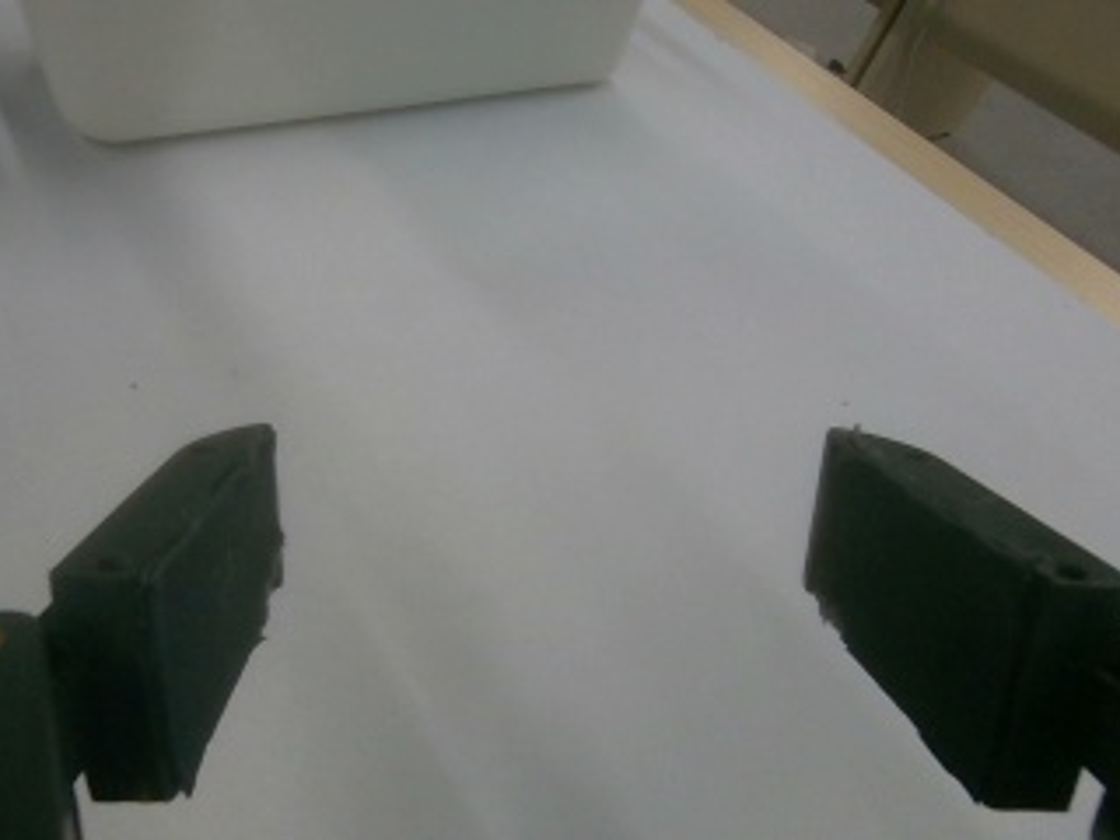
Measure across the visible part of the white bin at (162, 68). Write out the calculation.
Actual size ≈ 24.7 cm
Edges: (47, 70), (607, 70)
Apparent size = 607 − 47 = 560 px
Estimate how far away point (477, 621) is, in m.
0.200
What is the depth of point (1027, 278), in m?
0.350
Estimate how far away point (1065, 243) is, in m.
0.422
